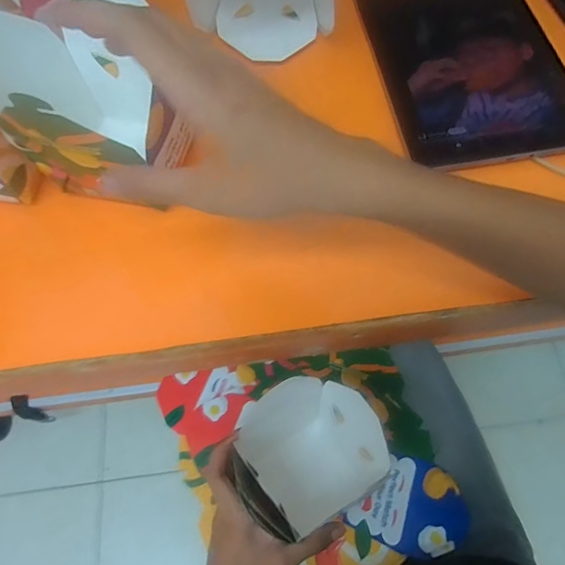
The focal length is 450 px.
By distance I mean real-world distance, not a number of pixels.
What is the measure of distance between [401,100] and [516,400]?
1.010 metres

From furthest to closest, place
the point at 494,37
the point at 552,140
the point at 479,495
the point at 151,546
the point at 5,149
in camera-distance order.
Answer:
1. the point at 151,546
2. the point at 479,495
3. the point at 494,37
4. the point at 552,140
5. the point at 5,149

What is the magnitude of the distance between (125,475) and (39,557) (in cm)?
24.1

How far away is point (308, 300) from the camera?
414mm

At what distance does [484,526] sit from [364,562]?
0.449ft

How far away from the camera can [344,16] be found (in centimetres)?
45.8

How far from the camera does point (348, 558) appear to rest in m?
0.446

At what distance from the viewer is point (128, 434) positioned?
118.3 centimetres

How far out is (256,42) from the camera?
43.9 cm

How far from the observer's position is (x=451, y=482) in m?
0.481

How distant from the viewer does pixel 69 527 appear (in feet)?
3.474

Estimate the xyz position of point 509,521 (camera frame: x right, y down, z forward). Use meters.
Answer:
(0.254, 0.266, 0.479)

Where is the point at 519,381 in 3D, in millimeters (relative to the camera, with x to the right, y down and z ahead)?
(608, 253, 1109)

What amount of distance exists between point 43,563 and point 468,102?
1253 millimetres

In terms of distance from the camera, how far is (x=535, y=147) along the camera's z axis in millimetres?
375

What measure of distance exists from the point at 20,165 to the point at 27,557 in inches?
42.27

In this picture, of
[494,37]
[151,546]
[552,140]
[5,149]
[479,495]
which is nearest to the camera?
[5,149]

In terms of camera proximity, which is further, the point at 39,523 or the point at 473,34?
the point at 39,523

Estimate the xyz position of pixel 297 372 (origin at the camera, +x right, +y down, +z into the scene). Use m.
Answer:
(0.022, 0.114, 0.565)

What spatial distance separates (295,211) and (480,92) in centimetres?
27.8

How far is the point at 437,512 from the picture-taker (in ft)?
1.530

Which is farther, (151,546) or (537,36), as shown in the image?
(151,546)
